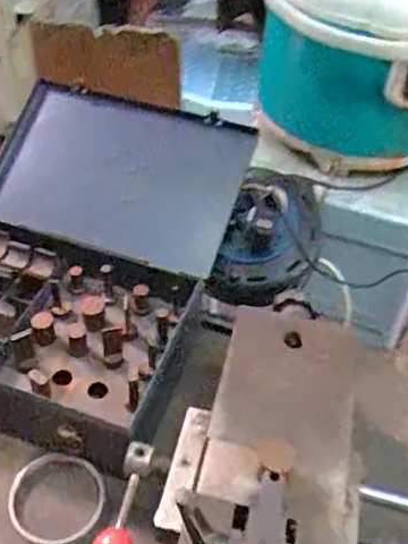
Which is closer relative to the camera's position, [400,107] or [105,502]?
[105,502]

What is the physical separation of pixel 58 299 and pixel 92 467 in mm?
174

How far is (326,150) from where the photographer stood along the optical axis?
81.8 cm

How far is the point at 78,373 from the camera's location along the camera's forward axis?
642 millimetres

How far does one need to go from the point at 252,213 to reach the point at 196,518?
14.58 inches

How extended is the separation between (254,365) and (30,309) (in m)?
0.251

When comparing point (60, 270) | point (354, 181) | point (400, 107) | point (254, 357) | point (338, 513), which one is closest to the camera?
point (338, 513)

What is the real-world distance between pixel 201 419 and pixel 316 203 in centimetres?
37.6

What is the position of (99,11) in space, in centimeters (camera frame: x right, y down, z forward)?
(-37.3, -92.5, 223.1)

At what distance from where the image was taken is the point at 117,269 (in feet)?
2.256

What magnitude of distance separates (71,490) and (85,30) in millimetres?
1862

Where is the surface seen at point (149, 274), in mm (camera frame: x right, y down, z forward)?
(-58, 3, 686)

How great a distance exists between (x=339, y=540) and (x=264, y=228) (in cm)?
32.3

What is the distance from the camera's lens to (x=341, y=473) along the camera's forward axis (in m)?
0.498

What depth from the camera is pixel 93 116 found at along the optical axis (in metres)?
0.731

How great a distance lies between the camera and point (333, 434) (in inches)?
20.42

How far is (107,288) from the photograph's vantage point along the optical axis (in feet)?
2.249

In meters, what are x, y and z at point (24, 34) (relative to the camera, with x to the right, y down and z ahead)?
(-0.496, -0.655, 1.731)

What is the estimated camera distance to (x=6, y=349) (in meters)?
0.643

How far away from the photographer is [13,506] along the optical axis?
59.5cm

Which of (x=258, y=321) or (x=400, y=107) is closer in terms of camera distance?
(x=258, y=321)

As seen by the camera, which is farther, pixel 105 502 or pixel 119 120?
pixel 119 120

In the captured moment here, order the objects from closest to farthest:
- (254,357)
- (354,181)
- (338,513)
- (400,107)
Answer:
(338,513) → (254,357) → (400,107) → (354,181)
